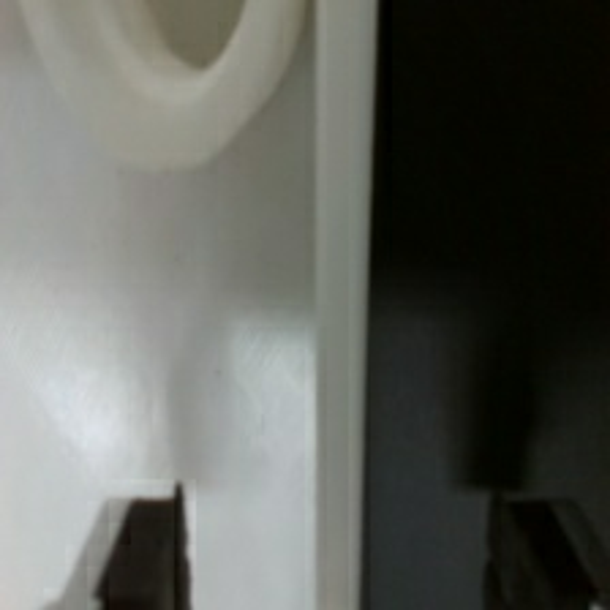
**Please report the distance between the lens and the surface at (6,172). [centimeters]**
Around 8.4 cm.

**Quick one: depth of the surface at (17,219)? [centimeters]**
Roughly 8.6 cm from the viewpoint.

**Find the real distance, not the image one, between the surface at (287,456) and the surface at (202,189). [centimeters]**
It comes to 3.6 cm.

